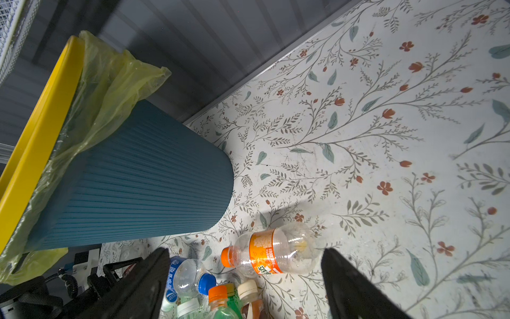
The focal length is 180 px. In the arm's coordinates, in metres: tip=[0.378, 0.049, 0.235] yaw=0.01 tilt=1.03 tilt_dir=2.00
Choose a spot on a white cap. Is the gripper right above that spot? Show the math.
White cap: at (247, 288)
Where the gripper would land: (329, 248)
Offset right in the image ≈ -0.132 m
Offset up in the image ≈ -0.055 m
Image right, in the arm's axes = (cos(yaw), sin(yaw)) = (cos(0.01), sin(0.01)) = (1.000, 0.010)
Image up, in the arm's axes = (-sin(yaw), cos(yaw)) = (-0.010, 1.000)
Move = offset right * image right + offset up * image up = -0.132 * (1.000, 0.010) + (-0.055) * (-0.010, 1.000) = (-0.131, -0.056) m
Goal = tip + move = (0.378, 0.049) + (-0.131, -0.056) = (0.247, -0.007) m
Length of the move = sqrt((-0.131)^2 + (-0.056)^2) = 0.142 m
Lined up (within 0.02 m)? 0.142 >= 0.02, so no
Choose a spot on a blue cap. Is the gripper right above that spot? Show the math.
Blue cap: at (208, 279)
Where the gripper would land: (329, 248)
Offset right in the image ≈ -0.210 m
Offset up in the image ≈ -0.048 m
Image right, in the arm's axes = (cos(yaw), sin(yaw)) = (cos(0.01), sin(0.01)) = (1.000, 0.010)
Image up, in the arm's axes = (-sin(yaw), cos(yaw)) = (-0.010, 1.000)
Move = offset right * image right + offset up * image up = -0.210 * (1.000, 0.010) + (-0.048) * (-0.010, 1.000) = (-0.210, -0.050) m
Goal = tip + move = (0.378, 0.049) + (-0.210, -0.050) = (0.168, -0.001) m
Length of the move = sqrt((-0.210)^2 + (-0.050)^2) = 0.216 m
Lined up (within 0.02 m)? 0.216 >= 0.02, so no
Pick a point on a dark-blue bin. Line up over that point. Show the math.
Dark-blue bin: at (149, 184)
Where the gripper would land: (329, 248)
Offset right in the image ≈ -0.174 m
Offset up in the image ≈ 0.076 m
Image right, in the arm's axes = (cos(yaw), sin(yaw)) = (cos(0.01), sin(0.01)) = (1.000, 0.010)
Image up, in the arm's axes = (-sin(yaw), cos(yaw)) = (-0.010, 1.000)
Move = offset right * image right + offset up * image up = -0.174 * (1.000, 0.010) + 0.076 * (-0.010, 1.000) = (-0.175, 0.074) m
Goal = tip + move = (0.378, 0.049) + (-0.175, 0.074) = (0.203, 0.123) m
Length of the move = sqrt((-0.175)^2 + 0.074^2) = 0.190 m
Already lined up (within 0.02 m)? 0.190 >= 0.02, so no
